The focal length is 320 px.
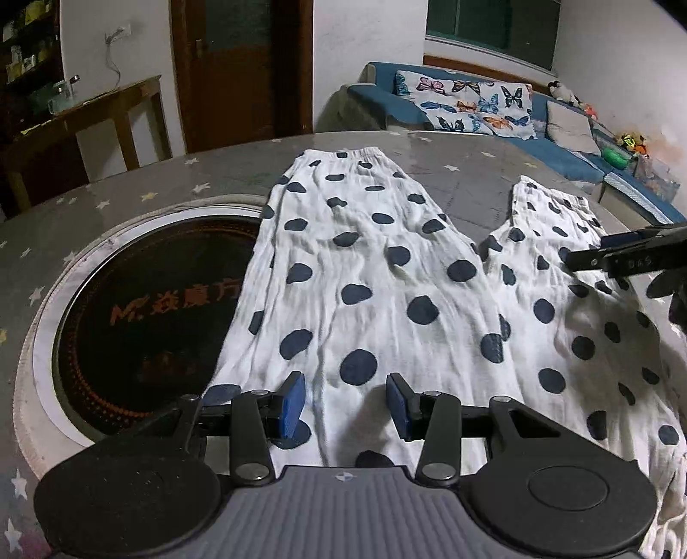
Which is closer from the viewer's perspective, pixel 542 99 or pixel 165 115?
pixel 165 115

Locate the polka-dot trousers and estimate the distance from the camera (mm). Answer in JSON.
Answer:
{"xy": [386, 275], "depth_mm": 232}

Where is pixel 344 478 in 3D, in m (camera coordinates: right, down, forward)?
(0.000, 0.036, 0.059)

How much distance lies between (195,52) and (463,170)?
2186 mm

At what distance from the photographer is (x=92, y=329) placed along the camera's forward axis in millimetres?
194

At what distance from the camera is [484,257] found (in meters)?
0.251

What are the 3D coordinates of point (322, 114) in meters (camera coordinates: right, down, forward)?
(-0.163, -1.283, 1.903)

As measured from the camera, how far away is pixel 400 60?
1704mm

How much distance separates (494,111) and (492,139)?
1.778m

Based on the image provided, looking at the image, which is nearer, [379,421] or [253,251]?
[379,421]

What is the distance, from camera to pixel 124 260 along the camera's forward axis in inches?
9.94

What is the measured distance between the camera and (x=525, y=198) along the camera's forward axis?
1.125ft

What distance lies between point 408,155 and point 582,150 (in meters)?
2.653

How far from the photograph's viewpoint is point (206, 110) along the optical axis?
5.929 feet

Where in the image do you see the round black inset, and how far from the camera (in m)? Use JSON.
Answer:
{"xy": [146, 309], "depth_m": 0.212}

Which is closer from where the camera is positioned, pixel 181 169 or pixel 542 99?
pixel 181 169

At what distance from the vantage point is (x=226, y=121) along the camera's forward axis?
1.920 metres

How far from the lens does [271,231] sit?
0.278m

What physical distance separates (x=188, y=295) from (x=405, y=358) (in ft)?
0.548
